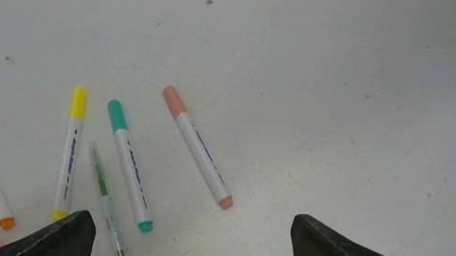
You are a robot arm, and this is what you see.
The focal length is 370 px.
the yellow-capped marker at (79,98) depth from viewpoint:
334 mm
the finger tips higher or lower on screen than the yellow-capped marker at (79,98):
lower
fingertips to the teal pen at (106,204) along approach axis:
98 mm
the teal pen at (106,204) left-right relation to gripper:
left
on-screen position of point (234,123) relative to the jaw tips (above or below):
above
